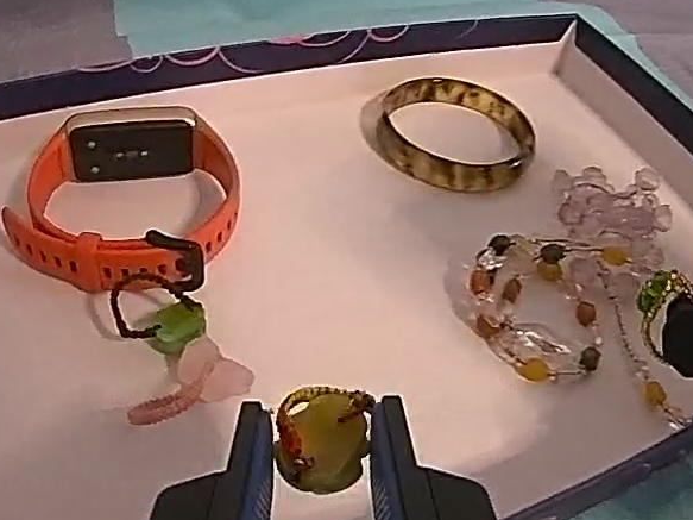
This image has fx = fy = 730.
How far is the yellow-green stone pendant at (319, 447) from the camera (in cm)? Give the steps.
Actual size ≈ 1.9 cm
Edge pixels: (315, 495), (326, 386)
Size in the image = sqrt((326 - 315)^2 + (495 - 386)^2) = 110 px
Depth = focal length * actual size / size in the image = 730 * 1.9 / 110 = 12.6 cm
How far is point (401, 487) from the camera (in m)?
0.095
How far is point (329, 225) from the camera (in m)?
0.236
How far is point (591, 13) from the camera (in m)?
0.369
